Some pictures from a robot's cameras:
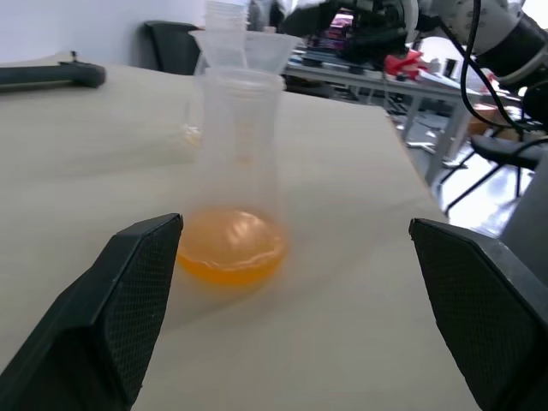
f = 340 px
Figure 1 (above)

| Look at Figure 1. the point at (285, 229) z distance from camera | 266 millimetres. |
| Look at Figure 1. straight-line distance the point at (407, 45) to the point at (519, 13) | 113 millimetres. |
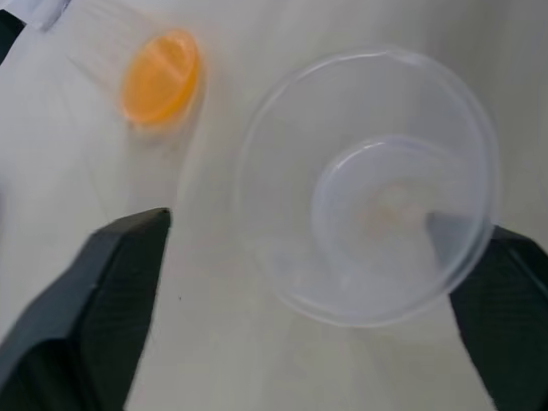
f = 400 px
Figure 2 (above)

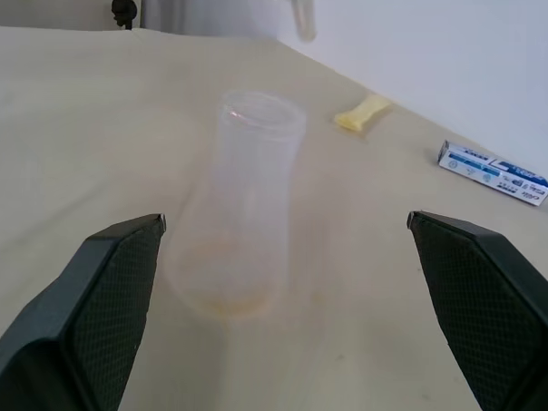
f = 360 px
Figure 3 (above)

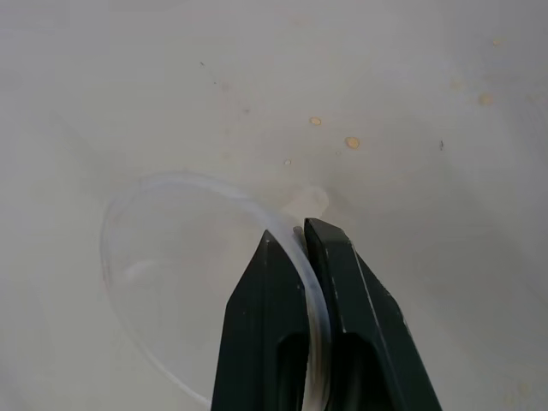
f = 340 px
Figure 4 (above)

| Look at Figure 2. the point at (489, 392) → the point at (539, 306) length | 28 millimetres. |
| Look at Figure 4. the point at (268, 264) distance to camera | 70 millimetres. |
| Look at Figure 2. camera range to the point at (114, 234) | 72 millimetres. |
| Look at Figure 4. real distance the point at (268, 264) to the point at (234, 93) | 93 millimetres. |
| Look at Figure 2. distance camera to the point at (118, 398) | 72 millimetres. |
